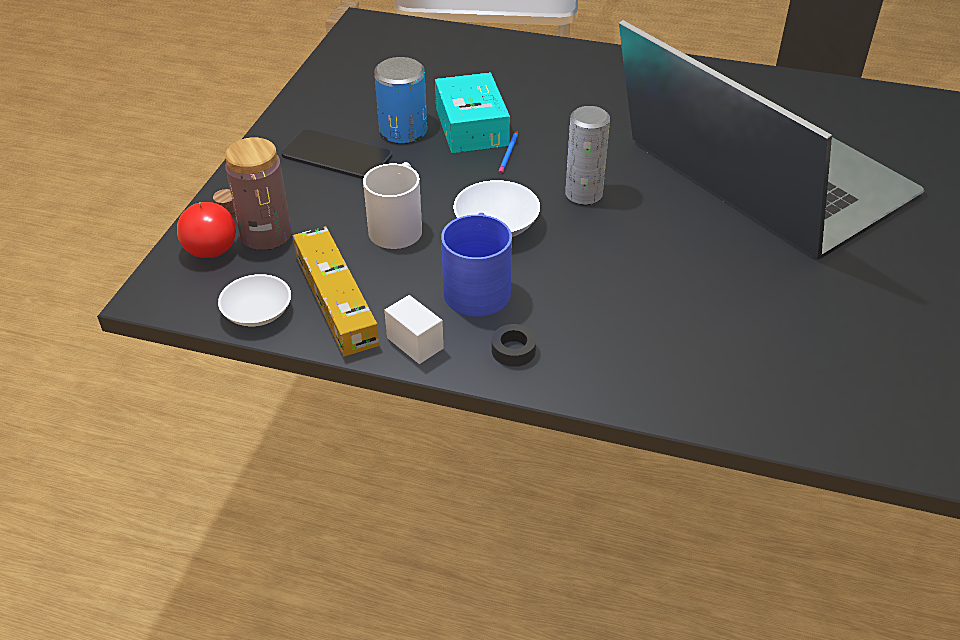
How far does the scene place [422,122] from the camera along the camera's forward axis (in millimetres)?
1545

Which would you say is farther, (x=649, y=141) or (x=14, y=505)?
(x=14, y=505)

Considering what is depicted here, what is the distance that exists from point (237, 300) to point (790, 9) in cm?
187.0

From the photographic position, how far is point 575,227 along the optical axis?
140.8cm

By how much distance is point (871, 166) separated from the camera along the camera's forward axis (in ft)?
4.883

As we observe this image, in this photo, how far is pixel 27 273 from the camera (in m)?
2.444

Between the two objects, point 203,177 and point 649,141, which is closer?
point 649,141

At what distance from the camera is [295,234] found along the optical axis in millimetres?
1339

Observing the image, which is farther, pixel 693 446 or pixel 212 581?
pixel 212 581

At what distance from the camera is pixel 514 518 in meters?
1.931

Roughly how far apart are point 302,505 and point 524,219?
838mm

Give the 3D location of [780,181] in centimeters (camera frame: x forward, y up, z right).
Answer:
(130.7, 17.7, 38.4)

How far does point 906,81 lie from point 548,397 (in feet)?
7.749

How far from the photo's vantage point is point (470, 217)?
1276mm

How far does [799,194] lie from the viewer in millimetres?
1291

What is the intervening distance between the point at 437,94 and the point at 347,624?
911 mm

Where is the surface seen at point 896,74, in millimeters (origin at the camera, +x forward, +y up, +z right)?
(3085, 740, 1255)
